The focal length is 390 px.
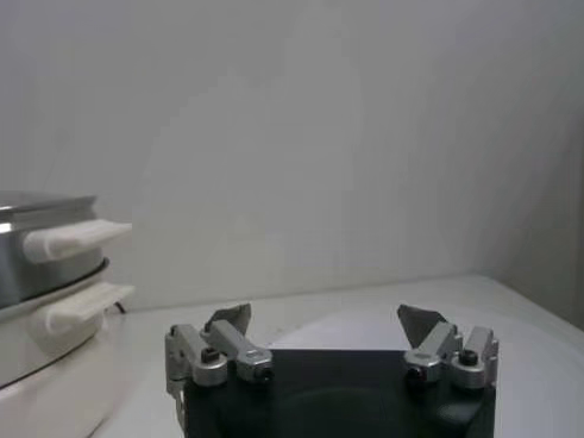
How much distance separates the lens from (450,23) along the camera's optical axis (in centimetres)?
64.0

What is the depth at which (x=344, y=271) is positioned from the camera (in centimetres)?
70.6

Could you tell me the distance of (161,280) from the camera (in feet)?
2.333

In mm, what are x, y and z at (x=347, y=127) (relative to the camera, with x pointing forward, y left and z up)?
(668, -97, 156)

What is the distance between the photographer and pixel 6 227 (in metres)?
0.294

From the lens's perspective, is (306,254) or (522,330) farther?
(306,254)

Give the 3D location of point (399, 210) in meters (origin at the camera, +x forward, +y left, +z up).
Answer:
(0.692, -0.192, 0.016)

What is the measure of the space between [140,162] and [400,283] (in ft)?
1.686

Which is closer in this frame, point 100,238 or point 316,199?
point 100,238

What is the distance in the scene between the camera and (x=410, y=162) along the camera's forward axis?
67.9cm

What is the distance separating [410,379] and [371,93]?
0.592 m

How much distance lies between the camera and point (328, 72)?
2.143ft

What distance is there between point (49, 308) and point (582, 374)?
0.437 m

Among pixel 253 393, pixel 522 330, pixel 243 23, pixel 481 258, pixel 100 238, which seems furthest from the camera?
pixel 481 258

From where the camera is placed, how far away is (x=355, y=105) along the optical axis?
66.2cm

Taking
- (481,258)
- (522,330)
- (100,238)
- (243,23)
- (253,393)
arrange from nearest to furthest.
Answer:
(253,393) → (100,238) → (522,330) → (243,23) → (481,258)

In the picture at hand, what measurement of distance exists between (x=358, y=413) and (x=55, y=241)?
27.8 centimetres

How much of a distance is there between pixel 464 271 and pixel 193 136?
0.551m

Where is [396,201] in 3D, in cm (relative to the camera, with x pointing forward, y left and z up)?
(69.0, -18.8, 3.1)

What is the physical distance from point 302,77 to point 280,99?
52 mm

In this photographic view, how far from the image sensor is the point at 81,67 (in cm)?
68.0

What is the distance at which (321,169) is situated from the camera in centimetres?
67.9
